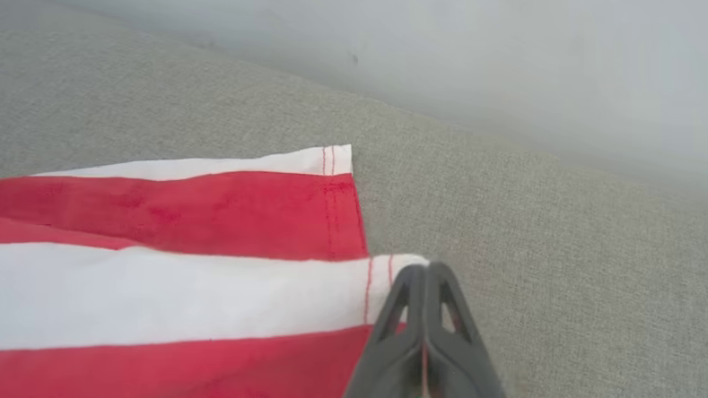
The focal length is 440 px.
| the spot at pixel x=80, y=96 camera range | 337mm |
| the spot at pixel x=147, y=87 camera range | 345mm |
| the spot at pixel x=581, y=301 camera range | 230mm |
